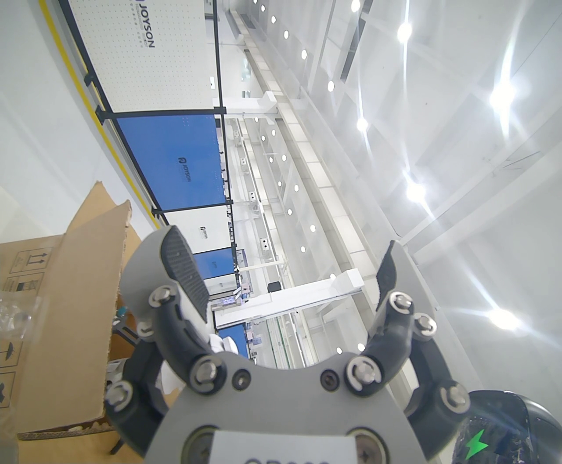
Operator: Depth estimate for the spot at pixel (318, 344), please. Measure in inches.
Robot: Approximately 275.0 in
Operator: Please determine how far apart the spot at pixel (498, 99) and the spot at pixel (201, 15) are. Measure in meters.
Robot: Approximately 4.126 m
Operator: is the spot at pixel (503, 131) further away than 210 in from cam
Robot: No
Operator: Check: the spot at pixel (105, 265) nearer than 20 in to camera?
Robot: Yes
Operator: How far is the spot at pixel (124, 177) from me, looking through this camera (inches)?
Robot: Approximately 86.1 in
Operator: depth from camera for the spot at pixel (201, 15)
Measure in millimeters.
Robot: Approximately 1477 mm
